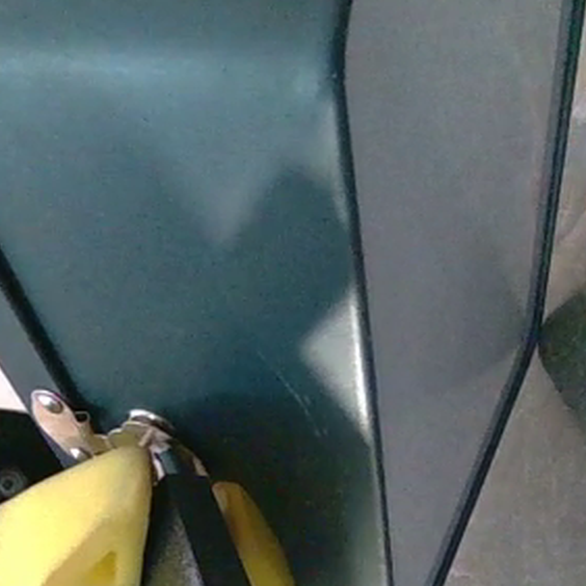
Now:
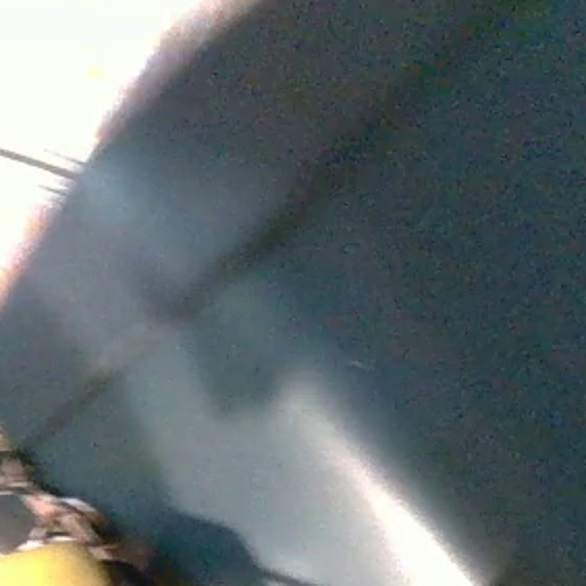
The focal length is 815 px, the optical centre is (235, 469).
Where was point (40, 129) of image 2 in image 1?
hidden
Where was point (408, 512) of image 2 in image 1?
moved
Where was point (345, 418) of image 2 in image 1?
moved
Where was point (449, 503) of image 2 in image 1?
moved
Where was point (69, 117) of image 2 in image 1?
hidden
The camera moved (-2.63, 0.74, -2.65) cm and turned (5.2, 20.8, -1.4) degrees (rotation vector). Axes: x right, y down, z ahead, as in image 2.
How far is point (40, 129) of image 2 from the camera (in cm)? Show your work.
In image 1: hidden, so can't triangulate
Estimated depth ≈ 74.1 cm
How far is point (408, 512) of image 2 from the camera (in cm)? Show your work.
In image 1: it moved, so can't triangulate
Estimated depth ≈ 8.3 cm
